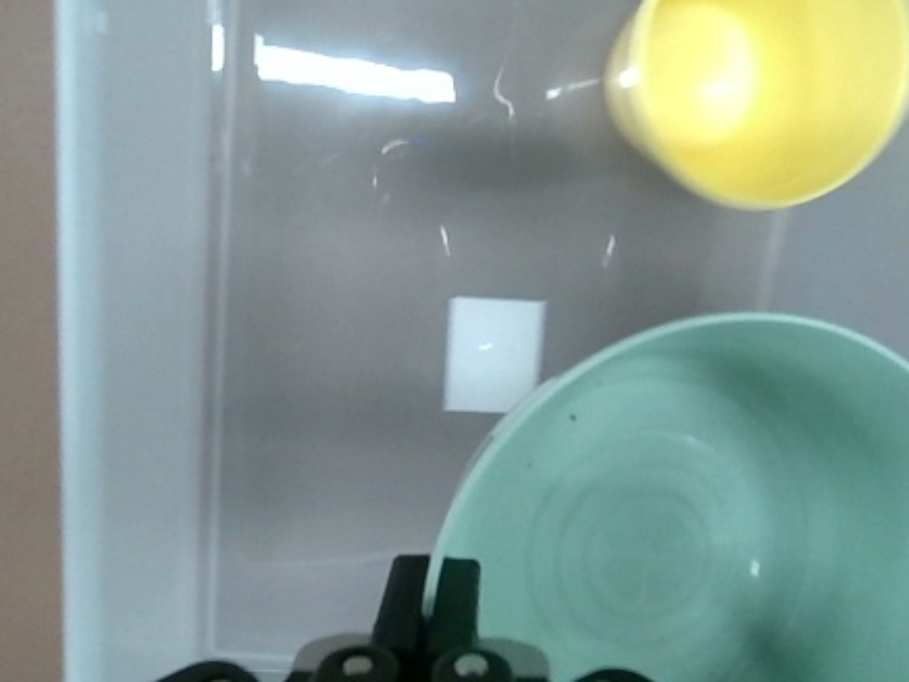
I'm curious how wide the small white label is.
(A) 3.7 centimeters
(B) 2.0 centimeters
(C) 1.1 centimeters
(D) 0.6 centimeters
A
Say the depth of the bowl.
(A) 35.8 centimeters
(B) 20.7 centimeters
B
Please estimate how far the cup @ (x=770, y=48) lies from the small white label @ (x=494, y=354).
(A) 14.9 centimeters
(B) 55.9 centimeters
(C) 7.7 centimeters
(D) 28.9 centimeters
A
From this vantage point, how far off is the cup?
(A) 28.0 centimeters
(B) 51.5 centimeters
A
